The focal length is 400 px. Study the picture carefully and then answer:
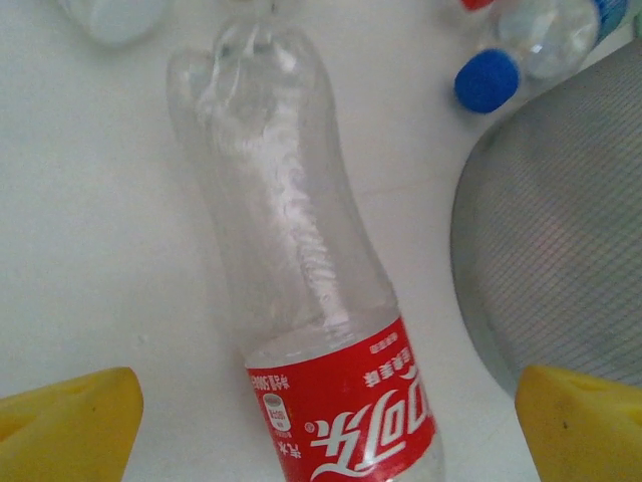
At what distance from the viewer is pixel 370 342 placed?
0.418 feet

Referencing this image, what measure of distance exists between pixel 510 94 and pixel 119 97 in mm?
198

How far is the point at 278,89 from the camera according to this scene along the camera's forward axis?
0.139 m

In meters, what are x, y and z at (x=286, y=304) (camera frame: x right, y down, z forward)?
(-0.012, 0.022, 0.134)

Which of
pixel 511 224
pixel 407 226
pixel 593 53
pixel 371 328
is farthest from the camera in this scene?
pixel 593 53

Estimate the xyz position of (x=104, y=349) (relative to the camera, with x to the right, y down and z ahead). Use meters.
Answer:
(-0.083, 0.042, 0.150)

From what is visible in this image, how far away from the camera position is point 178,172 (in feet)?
0.556

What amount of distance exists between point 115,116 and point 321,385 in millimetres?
135

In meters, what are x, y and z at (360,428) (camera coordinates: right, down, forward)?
(0.012, 0.059, 0.123)

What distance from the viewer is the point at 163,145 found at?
16.9 cm

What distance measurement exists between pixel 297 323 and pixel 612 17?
0.253 metres

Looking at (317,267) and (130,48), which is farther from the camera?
(130,48)

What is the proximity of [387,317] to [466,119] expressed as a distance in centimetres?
15.9

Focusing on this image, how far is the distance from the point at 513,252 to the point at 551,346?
0.046 meters

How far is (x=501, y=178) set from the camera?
7.98 inches

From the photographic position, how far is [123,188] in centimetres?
16.0

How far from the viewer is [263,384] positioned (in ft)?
0.437

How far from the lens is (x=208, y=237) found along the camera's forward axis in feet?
0.561

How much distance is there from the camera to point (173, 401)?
15.6cm

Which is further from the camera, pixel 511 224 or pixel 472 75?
pixel 472 75

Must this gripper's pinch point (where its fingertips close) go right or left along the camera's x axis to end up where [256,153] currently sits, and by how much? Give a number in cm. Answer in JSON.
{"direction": "left", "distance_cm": 2.4}

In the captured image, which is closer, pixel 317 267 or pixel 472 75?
pixel 317 267

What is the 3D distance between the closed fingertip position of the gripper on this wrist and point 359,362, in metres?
0.033

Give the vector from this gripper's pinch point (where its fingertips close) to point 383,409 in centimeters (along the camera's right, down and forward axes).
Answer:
(1.8, 1.9, 3.2)

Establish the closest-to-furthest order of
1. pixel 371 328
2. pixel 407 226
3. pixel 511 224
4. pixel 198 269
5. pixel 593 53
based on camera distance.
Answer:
pixel 371 328, pixel 198 269, pixel 511 224, pixel 407 226, pixel 593 53

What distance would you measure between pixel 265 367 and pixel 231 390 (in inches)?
1.77

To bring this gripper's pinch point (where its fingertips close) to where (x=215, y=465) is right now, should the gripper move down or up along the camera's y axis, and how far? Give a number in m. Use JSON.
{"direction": "down", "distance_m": 0.057}
